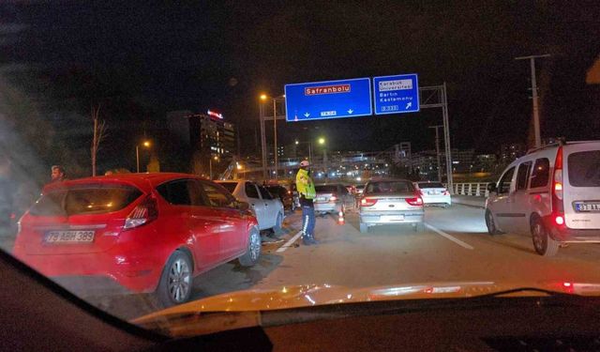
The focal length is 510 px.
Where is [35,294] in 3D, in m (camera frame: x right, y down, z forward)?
(-2.39, 1.07, 4.57)

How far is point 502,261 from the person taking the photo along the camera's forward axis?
8828mm

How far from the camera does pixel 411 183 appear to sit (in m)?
14.4

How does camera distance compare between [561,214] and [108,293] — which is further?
[561,214]

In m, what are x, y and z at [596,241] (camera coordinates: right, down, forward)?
(4.90, 1.08, 8.35)

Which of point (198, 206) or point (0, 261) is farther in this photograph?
point (198, 206)

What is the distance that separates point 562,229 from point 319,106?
840 inches

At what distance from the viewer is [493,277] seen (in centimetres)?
748

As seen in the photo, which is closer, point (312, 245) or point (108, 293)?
point (108, 293)

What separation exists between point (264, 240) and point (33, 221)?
8039mm

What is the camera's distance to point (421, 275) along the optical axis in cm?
769

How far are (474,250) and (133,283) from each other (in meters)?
7.23

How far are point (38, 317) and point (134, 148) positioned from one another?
65.2m

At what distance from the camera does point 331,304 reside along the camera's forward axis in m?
3.62

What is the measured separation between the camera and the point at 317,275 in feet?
26.2

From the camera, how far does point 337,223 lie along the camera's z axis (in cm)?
1778

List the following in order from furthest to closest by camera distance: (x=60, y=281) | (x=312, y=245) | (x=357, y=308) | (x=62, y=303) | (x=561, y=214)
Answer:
1. (x=312, y=245)
2. (x=561, y=214)
3. (x=60, y=281)
4. (x=62, y=303)
5. (x=357, y=308)

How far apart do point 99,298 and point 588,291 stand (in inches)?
188

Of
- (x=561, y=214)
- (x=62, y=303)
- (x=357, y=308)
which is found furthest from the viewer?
(x=561, y=214)

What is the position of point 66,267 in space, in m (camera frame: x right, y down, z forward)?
(-2.49, 0.97, 5.39)

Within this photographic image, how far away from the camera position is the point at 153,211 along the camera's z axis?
5.84 metres

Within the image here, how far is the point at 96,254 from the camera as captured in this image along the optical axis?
17.7 ft

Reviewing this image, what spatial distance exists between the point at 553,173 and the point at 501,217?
2893 millimetres
